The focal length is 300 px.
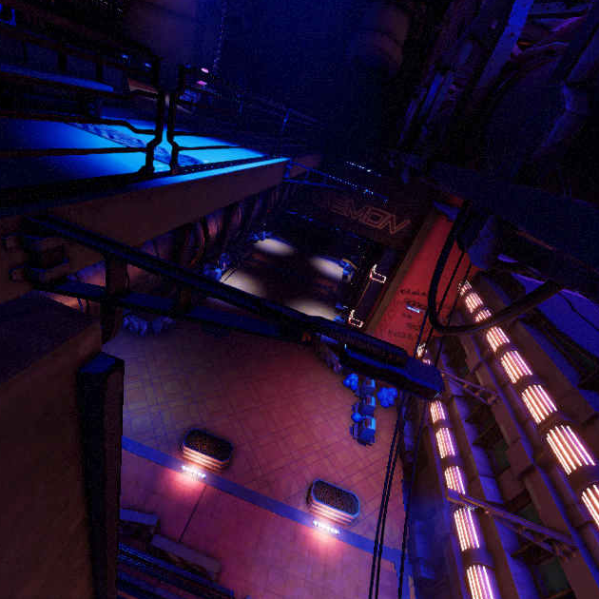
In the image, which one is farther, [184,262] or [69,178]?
[184,262]

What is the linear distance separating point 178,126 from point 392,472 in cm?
1007

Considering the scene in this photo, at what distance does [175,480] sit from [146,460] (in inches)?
60.9

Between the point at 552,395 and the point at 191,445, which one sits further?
the point at 191,445

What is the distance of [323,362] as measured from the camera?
22.2m

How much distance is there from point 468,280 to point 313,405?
11.5 metres

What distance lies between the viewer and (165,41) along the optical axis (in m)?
19.1

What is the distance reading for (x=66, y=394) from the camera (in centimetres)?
74

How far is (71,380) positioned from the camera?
29.1 inches

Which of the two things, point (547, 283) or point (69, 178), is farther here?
point (69, 178)

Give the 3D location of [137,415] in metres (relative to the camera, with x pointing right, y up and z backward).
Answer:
(-7.83, -5.58, -14.66)

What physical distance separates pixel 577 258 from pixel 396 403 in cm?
2176

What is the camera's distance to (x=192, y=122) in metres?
10.3

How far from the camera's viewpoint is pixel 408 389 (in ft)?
6.98

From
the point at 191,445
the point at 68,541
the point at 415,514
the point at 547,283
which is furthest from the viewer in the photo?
the point at 415,514

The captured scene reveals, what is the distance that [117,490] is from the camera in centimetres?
111

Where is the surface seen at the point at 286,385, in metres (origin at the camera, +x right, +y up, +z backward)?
(-0.81, -5.43, -19.23)

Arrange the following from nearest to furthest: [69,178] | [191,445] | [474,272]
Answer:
[69,178], [191,445], [474,272]

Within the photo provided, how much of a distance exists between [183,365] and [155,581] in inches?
386

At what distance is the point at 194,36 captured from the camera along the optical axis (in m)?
18.7

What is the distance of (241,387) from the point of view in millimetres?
17995

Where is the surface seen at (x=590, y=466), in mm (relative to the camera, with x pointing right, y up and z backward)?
(6894, -3948, -7256)

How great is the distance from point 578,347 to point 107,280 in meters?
5.86
